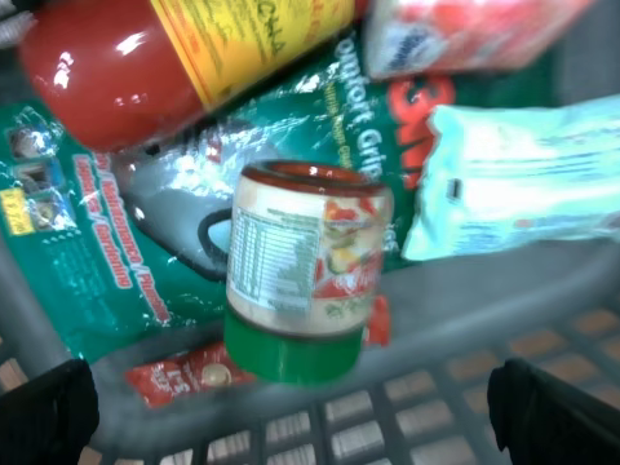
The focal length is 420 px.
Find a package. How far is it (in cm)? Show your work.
Position in the image: (540, 175)
Opposite edges: (538, 109), (548, 238)
Size in pixels = √((548 − 538)² + (238 − 109)²) = 129 px
Real size ≈ 6.2 cm
Depth = focal length × real size / size in pixels = 420 × 6.2 / 129 = 20.2 cm
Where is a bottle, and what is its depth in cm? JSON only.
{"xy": [138, 63], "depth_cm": 14.7}
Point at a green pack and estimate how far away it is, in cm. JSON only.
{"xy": [113, 221], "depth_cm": 20.2}
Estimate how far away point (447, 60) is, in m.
0.173
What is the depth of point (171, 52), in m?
0.148
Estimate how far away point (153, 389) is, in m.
0.240
